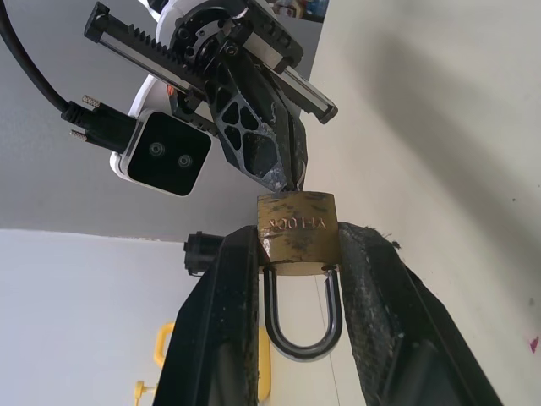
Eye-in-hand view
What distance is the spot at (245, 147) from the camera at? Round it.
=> 12 cm
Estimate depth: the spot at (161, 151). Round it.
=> 18 cm
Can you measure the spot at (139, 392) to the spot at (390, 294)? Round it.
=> 70 cm
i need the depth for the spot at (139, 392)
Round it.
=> 63 cm
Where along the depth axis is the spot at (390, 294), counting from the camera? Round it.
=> 6 cm
